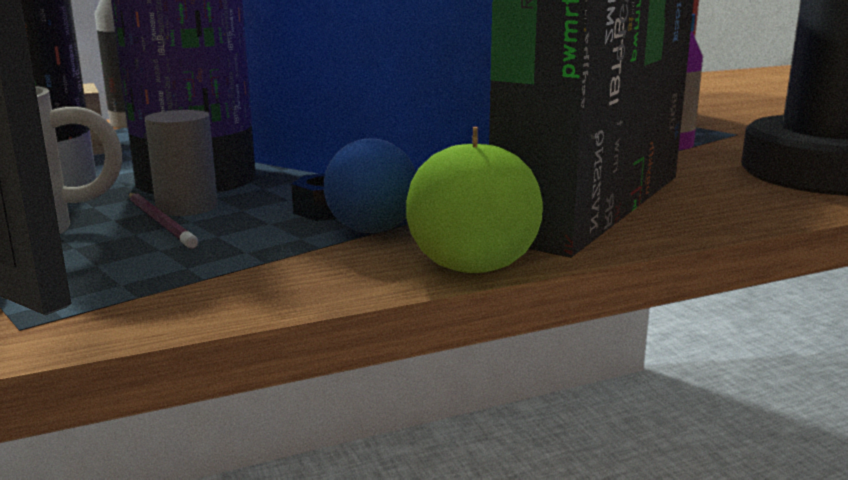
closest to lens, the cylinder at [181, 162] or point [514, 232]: Point [514, 232].
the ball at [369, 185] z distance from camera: 465 millimetres.
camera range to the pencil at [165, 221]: 501 millimetres.
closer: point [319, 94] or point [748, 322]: Point [319, 94].
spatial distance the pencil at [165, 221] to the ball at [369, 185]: 134 millimetres.
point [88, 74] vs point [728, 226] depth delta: 546 millimetres.
